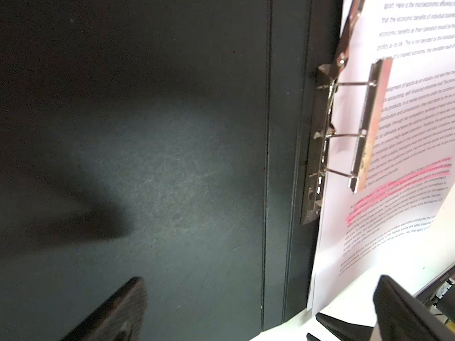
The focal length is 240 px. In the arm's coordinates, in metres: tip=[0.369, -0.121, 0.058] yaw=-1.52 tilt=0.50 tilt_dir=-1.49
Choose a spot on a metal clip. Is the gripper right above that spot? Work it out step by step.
Metal clip: at (370, 126)
Going straight down, the gripper lands at: (214, 226)
Gap right in the image ≈ 0.081 m
Gap up in the image ≈ 0.048 m
Image right, in the arm's axes = (cos(yaw), sin(yaw)) = (cos(-1.52), sin(-1.52)) = (0.051, -0.999)
Image up, in the arm's axes = (-sin(yaw), cos(yaw)) = (0.999, 0.051)
Move = gap right × image right + gap up × image up = 0.081 × (0.051, -0.999) + 0.048 × (0.999, 0.051) = (0.052, -0.078) m
New position = tip + move = (0.369, -0.121) + (0.052, -0.078) = (0.421, -0.199) m
Length of the move = √(0.052² + (-0.078)²) = 0.094 m
Lined up (within 0.02 m)? 0.094 ≥ 0.02, so no
